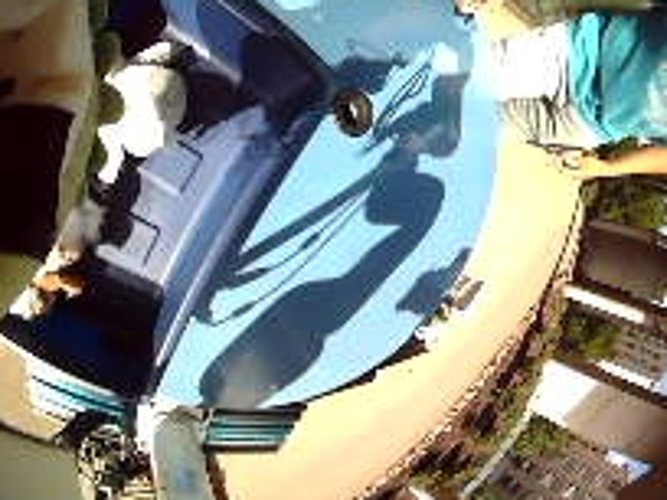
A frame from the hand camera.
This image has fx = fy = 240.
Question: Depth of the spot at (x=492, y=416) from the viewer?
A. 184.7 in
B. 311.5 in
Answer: A.

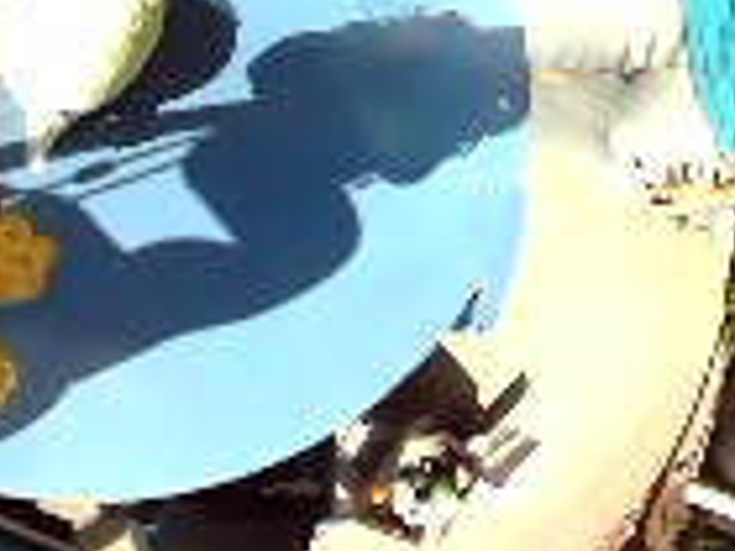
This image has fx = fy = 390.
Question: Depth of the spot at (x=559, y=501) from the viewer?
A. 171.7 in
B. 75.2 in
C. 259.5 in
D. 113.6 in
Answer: D.

